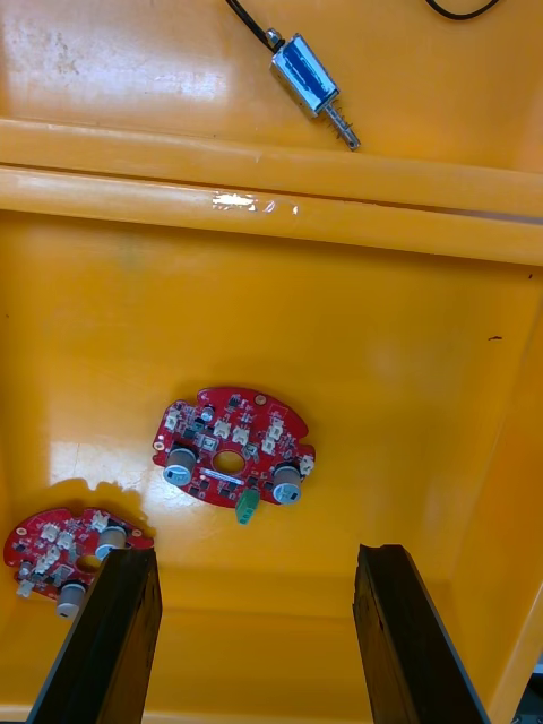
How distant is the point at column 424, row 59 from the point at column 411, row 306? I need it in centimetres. 11.5 cm
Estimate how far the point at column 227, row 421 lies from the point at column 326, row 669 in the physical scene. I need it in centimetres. 18.9 cm
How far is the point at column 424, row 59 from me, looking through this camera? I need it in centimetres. 20.0 cm
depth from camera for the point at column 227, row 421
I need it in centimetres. 24.6 cm
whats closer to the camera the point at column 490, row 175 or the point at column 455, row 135 the point at column 490, row 175
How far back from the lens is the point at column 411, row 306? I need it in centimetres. 23.8 cm
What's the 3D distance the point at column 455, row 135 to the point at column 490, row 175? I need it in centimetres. 6.8 cm
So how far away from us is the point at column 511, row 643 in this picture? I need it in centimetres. 25.0 cm
